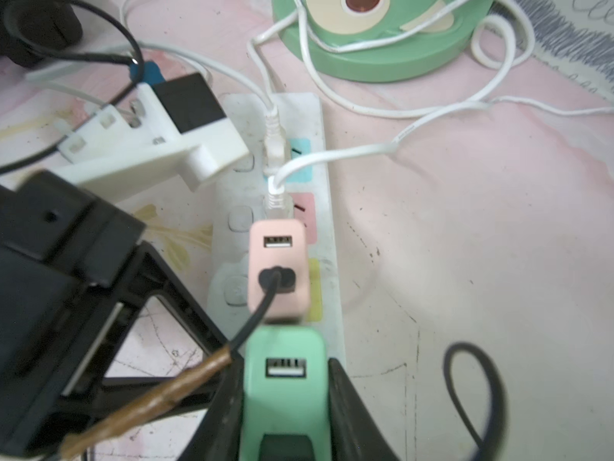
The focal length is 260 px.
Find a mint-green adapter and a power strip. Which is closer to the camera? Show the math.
Mint-green adapter: at (284, 375), depth ~ 7.8 cm
Power strip: at (246, 210), depth ~ 17.8 cm
Comparison: 7.8 < 17.8
Answer: mint-green adapter
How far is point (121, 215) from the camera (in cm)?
8.5
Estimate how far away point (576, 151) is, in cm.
22.0
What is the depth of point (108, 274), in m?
0.080
